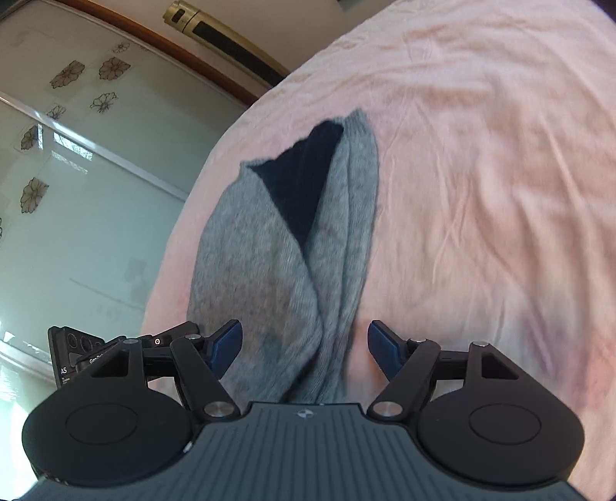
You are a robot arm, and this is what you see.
Which sits further from the lens, the surface at <208, 145> or the surface at <307, 337>?
Answer: The surface at <208, 145>
What is the distance between the camera and the surface at <426, 290>?
Answer: 0.145 metres
In this picture, how far from the camera is the surface at <168, 299>?
Answer: 0.491 metres
